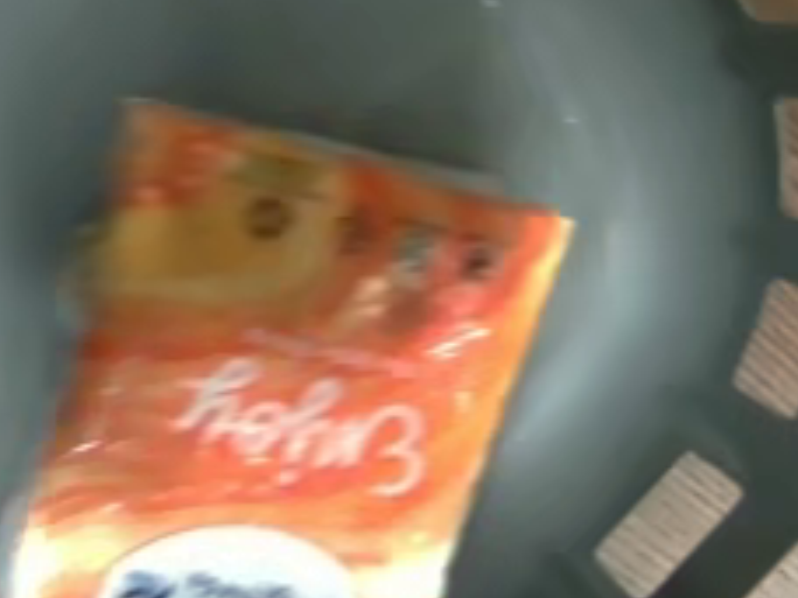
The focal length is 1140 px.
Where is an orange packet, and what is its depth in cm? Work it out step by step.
Location: (316, 285)
Opposite edges: (73, 387), (469, 491)
Size in the image = √((469 - 73)² + (491 - 387)²) = 409 px
Actual size ≈ 4.9 cm
Depth = focal length × actual size / size in the image = 1140 × 4.9 / 409 = 13.7 cm
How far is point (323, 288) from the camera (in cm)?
12.9
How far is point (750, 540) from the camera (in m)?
0.142
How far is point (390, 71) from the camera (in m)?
0.151
